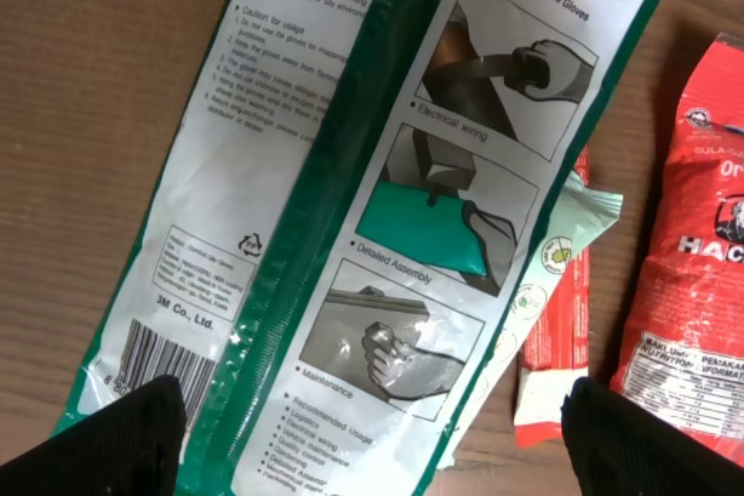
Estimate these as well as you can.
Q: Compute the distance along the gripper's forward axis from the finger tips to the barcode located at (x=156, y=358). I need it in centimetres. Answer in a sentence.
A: Counting only the direction the gripper points, the barcode located at (x=156, y=358) is ahead of the jaw tips by 5.9 centimetres.
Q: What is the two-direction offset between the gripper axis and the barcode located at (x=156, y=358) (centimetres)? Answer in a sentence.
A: Aligning the claw with the barcode located at (x=156, y=358) in the gripper's frame takes 7.6 centimetres left and 3.9 centimetres down.
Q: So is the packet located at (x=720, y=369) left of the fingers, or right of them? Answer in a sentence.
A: Relative to the gripper, the packet located at (x=720, y=369) is on the right.
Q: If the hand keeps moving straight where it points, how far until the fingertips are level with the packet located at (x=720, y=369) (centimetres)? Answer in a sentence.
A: The along-axis distance from the fingertips to the packet located at (x=720, y=369) works out to 5.7 centimetres.
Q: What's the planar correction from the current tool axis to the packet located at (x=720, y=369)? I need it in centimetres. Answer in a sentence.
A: In the gripper's own frame, pointing the fingers straight at the packet located at (x=720, y=369) calls for a shift of 12.7 centimetres right and 4.3 centimetres down.
